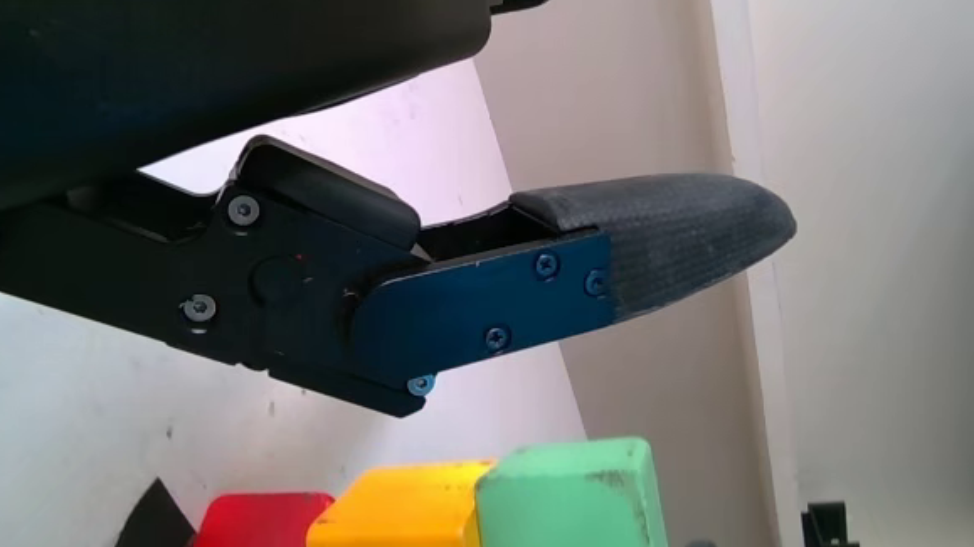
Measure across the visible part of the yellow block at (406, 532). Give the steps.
Actual size ≈ 4.8 cm
Endpoints: (308, 532), (476, 532)
Apparent size = 476 - 308 = 168 px
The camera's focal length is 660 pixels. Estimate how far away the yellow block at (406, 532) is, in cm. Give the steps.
Depth = focal length * actual size / apparent size = 660 * 4.8 / 168 = 18.9 cm
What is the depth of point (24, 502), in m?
0.16
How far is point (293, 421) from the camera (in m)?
0.27
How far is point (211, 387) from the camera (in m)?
0.23
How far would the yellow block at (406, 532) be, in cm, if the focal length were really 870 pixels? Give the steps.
Depth = focal length * actual size / apparent size = 870 * 4.8 / 168 = 24.9 cm
